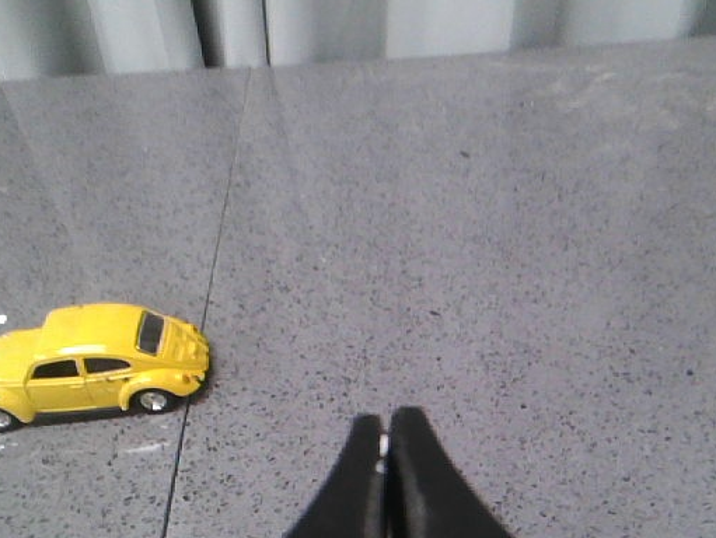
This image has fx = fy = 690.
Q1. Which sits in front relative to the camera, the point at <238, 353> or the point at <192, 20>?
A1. The point at <238, 353>

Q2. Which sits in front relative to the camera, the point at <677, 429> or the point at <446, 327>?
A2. The point at <677, 429>

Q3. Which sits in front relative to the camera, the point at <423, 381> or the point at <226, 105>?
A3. The point at <423, 381>

